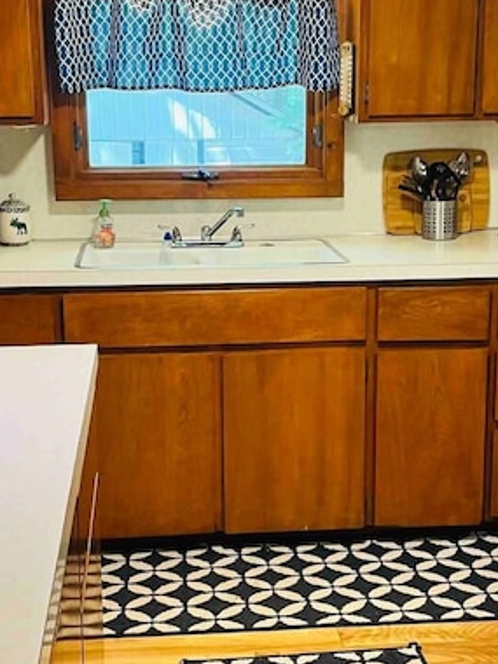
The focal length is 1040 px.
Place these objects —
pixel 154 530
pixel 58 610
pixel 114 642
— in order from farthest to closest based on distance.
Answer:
pixel 154 530 → pixel 114 642 → pixel 58 610

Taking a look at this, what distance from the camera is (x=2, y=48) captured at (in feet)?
10.4

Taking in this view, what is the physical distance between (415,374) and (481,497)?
0.48 metres

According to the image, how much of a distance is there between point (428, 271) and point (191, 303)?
74cm

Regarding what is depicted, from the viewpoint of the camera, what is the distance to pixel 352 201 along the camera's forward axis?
3.75 metres

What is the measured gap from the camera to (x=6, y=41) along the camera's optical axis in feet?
10.4

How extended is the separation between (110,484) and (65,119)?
1.26 m

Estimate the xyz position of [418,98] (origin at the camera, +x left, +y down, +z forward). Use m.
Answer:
(-0.55, -0.76, 3.37)

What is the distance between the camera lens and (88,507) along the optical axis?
1944 millimetres

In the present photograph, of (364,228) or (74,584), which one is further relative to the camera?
(364,228)

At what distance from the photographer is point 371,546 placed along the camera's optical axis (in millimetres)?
3376

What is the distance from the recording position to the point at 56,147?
3598 mm

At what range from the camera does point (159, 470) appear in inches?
128

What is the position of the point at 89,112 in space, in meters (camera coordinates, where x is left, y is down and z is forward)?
(0.55, -0.76, 3.62)

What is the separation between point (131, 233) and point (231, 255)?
409 millimetres

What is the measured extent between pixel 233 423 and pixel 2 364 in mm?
1290

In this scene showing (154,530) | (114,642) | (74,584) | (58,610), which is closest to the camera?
(58,610)

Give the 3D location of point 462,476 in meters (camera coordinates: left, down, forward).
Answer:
(-0.69, 0.46, 3.34)

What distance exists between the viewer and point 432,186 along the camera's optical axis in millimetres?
3650

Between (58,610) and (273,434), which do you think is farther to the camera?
(273,434)

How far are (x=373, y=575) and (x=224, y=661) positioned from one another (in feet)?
2.13

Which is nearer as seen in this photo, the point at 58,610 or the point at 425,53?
the point at 58,610

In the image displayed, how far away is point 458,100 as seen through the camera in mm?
3374
